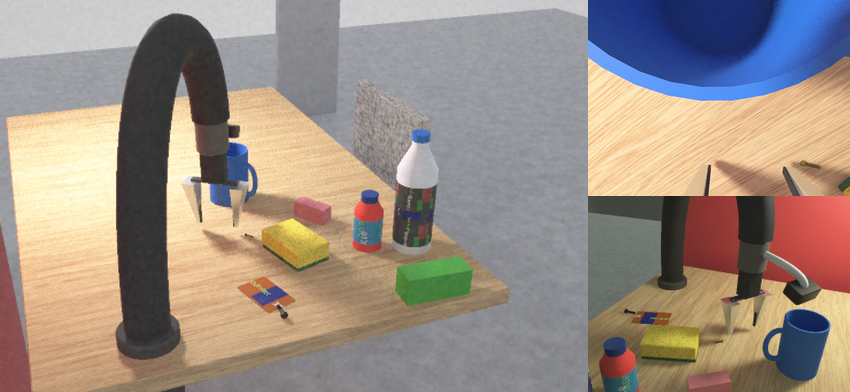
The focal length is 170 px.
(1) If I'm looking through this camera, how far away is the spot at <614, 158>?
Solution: About 16.5 cm
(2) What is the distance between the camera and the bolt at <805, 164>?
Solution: About 16.0 cm
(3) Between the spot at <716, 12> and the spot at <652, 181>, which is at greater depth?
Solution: The spot at <652, 181>
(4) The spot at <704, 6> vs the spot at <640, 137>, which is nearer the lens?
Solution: The spot at <704, 6>
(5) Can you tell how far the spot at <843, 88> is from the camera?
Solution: About 14.3 cm
